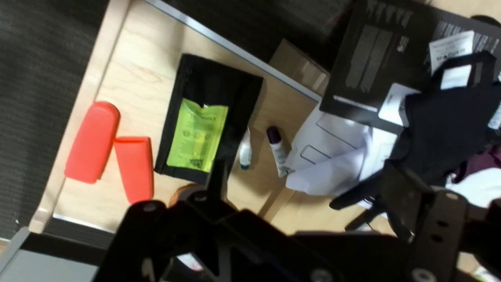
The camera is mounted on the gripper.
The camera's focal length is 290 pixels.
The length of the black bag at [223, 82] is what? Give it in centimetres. 16.5 cm.
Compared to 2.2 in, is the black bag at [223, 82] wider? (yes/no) Yes.
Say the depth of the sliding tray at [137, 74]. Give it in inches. 13.7 in.
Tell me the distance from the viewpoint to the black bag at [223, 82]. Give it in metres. 0.351 m.
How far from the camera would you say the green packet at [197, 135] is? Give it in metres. 0.372 m.
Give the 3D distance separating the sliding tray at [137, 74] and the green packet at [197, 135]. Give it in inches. 4.1 in.
